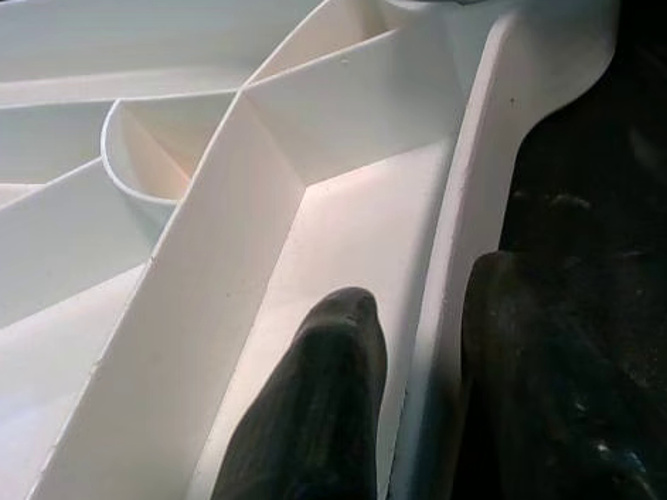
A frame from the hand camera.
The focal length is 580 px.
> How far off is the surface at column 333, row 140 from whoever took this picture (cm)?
14.9cm
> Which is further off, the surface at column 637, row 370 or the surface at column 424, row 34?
the surface at column 424, row 34
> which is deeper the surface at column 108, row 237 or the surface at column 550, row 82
the surface at column 108, row 237
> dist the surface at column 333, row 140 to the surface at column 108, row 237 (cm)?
6.9cm
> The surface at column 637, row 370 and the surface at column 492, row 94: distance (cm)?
5.8cm
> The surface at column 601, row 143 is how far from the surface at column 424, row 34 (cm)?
4.6cm
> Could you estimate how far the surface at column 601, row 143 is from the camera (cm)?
12.4cm
